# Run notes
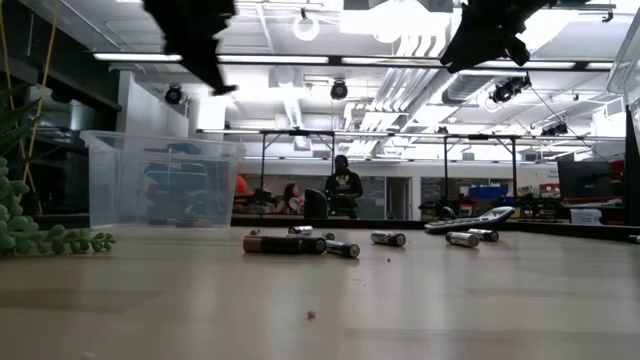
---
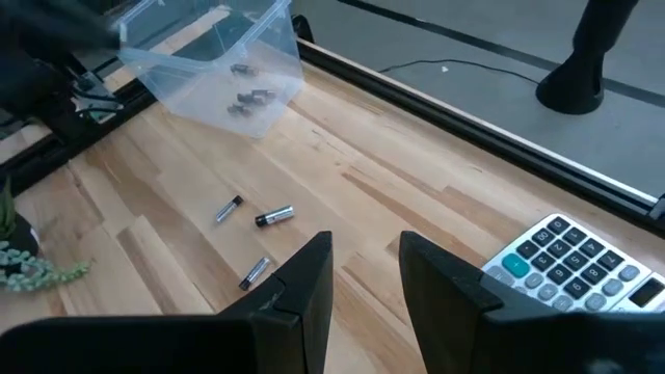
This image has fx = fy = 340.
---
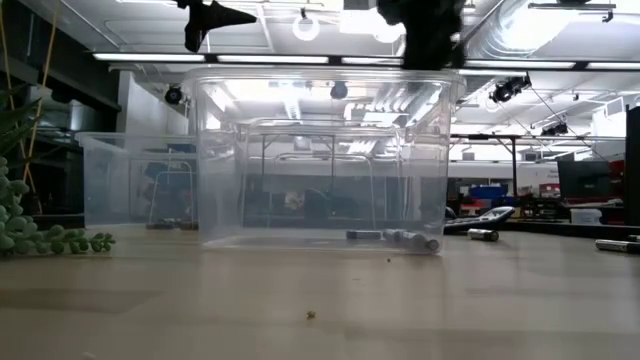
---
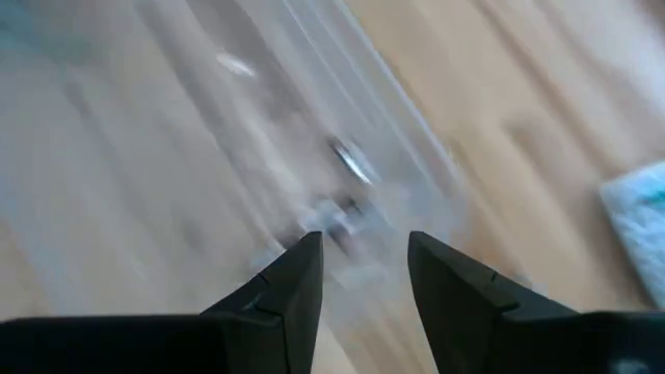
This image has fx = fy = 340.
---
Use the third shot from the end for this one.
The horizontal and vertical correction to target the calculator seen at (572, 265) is 20.6 centimetres right and 12.2 centimetres down.
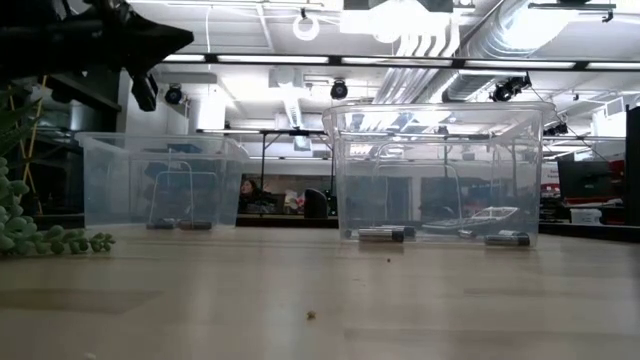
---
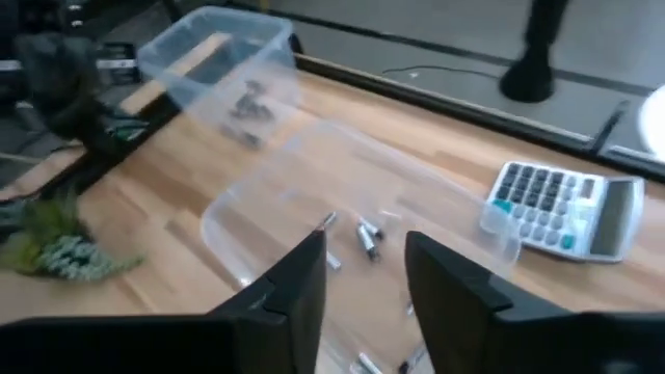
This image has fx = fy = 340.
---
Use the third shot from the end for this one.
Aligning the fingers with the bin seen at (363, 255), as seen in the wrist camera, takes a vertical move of 10.2 centimetres down.
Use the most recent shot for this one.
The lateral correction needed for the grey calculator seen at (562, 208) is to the right.
